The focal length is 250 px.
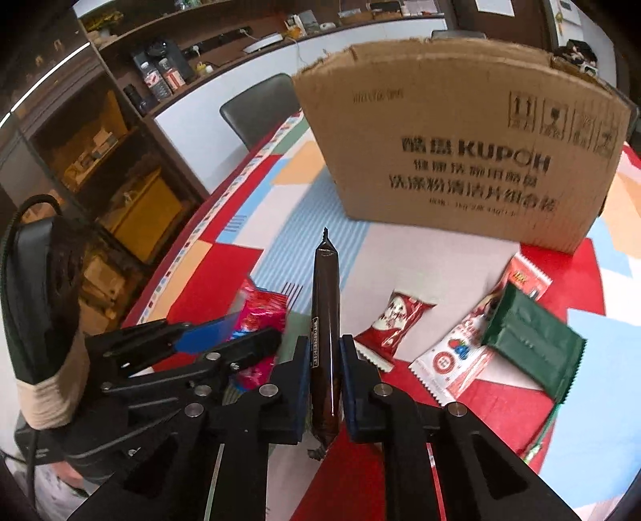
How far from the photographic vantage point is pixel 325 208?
268mm

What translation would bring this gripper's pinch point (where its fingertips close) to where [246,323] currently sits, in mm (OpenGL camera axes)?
(-46, 9, -7)

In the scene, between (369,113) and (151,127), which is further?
(151,127)

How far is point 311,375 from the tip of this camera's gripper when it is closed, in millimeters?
26

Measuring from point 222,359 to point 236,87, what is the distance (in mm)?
1213

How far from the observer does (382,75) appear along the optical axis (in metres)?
0.102

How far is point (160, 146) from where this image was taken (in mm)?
734

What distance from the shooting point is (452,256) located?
0.600 ft

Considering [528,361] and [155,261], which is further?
[155,261]

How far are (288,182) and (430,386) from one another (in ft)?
0.998

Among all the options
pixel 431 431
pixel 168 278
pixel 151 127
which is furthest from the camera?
pixel 151 127

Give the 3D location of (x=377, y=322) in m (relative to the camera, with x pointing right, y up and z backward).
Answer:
(0.035, -0.031, -0.157)

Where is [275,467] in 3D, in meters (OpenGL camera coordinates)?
(-0.035, -0.139, -0.137)

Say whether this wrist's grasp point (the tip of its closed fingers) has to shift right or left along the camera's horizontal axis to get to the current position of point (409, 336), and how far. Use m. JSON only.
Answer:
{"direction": "right", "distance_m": 0.058}

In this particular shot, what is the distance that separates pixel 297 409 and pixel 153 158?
130.2 centimetres

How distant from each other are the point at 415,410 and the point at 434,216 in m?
0.165

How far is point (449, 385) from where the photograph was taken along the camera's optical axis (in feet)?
0.423

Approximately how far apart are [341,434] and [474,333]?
0.363 ft

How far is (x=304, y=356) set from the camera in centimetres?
10.2

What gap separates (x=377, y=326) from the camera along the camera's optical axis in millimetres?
155

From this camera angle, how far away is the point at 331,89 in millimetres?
123

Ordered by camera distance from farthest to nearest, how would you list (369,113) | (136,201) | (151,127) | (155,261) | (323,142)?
(155,261) → (136,201) → (151,127) → (323,142) → (369,113)

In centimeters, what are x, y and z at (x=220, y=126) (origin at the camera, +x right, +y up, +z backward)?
(-44.3, 64.2, -85.2)

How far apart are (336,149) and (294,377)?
157 millimetres

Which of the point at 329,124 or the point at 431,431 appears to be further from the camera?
the point at 329,124

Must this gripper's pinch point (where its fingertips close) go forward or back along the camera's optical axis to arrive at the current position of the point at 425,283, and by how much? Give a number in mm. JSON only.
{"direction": "forward", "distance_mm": 51}

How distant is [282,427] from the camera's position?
2.55 inches
